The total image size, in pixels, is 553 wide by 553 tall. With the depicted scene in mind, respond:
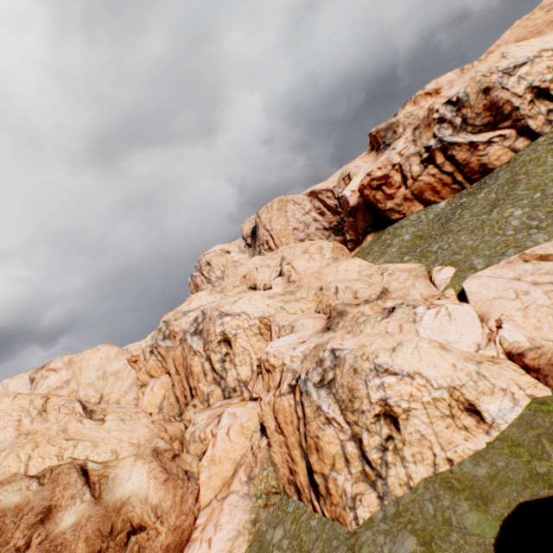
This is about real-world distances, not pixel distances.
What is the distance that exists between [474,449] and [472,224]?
90.4 feet

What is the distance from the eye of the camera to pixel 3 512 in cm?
1441

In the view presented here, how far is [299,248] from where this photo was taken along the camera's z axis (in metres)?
56.5

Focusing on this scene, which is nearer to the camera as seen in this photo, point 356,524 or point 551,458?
point 551,458

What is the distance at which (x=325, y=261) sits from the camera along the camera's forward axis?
51.7 m

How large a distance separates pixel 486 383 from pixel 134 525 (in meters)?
23.3

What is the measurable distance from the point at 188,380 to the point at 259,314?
49.4 ft

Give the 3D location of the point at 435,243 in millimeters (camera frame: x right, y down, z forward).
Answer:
(20936, -4369, 36312)

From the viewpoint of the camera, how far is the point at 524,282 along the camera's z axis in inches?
838

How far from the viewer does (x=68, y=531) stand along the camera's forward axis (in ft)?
50.5

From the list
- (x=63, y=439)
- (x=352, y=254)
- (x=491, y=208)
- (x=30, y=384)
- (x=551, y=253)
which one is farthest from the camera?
(x=30, y=384)

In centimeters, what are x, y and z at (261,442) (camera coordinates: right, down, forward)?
(-120, 1319, 2192)

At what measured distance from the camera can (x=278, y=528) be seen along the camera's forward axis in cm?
1833

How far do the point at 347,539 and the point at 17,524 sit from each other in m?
17.5

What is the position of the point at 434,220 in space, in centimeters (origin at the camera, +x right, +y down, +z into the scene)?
(2438, -862, 4275)

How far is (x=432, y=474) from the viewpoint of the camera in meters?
14.9

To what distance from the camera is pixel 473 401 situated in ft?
51.2

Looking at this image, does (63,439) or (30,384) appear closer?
(63,439)

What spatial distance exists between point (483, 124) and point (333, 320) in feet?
126

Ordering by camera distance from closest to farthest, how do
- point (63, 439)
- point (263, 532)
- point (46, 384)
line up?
point (263, 532) → point (63, 439) → point (46, 384)

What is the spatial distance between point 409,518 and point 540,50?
57.3m

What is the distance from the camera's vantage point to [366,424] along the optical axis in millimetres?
15977
